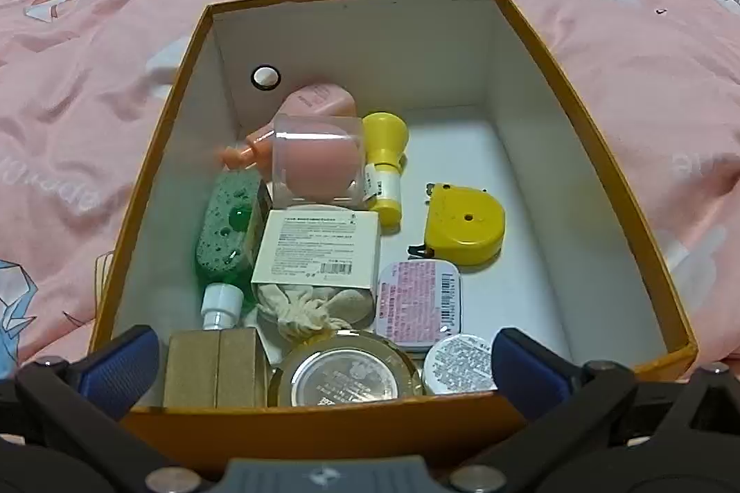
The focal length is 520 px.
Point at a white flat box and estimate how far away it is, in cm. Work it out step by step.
Position in the image: (319, 251)
Edge pixels: (262, 242), (378, 251)
Size in the image = √((378 − 262)² + (251 − 242)²) = 116 px
Actual size ≈ 6.7 cm
Depth = focal length × actual size ÷ size in the image = 520 × 6.7 ÷ 116 = 30.0 cm
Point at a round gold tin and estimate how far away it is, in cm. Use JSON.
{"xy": [346, 376], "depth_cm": 24.6}
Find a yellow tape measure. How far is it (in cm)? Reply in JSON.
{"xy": [464, 230], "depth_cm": 30.9}
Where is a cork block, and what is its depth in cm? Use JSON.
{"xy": [215, 369], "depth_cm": 22.4}
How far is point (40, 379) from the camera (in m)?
0.08
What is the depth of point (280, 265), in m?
0.29
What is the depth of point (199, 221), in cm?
30.2
